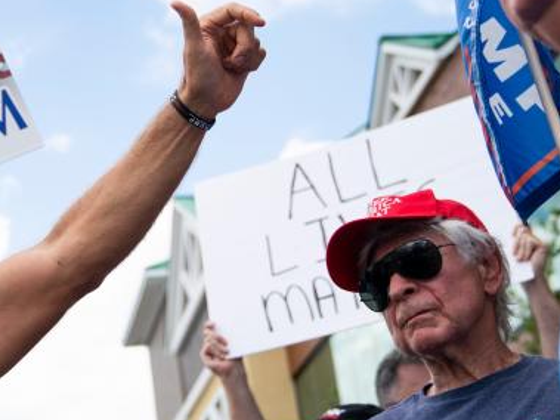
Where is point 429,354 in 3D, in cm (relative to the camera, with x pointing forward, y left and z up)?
(324, -40, -39)

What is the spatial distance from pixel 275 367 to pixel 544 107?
1842 centimetres

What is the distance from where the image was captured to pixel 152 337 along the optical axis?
1457 inches

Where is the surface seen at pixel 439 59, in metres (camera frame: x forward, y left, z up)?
(15.15, -1.99, 1.90)

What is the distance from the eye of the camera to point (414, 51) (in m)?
16.7

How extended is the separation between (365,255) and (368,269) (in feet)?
0.30

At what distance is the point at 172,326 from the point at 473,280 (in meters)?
29.4

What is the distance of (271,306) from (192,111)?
10.7 feet

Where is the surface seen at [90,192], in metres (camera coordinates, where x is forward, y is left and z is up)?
(2.43, 0.40, 0.04)

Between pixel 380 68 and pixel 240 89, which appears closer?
pixel 240 89

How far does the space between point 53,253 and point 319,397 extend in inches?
651

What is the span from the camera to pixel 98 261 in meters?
2.34

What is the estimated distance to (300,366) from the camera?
2048 cm

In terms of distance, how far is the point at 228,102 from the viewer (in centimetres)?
252

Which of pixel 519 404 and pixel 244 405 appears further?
pixel 244 405

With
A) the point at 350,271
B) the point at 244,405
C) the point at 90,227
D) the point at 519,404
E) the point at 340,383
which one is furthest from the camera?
the point at 340,383

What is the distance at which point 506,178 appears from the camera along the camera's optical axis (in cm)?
373

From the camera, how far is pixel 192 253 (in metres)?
29.6

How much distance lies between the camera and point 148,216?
2395 mm

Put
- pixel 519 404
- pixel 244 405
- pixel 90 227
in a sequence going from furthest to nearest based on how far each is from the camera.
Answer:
pixel 244 405 > pixel 519 404 > pixel 90 227

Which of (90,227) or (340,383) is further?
(340,383)

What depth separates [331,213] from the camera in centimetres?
573

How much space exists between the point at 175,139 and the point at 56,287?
1.31 ft
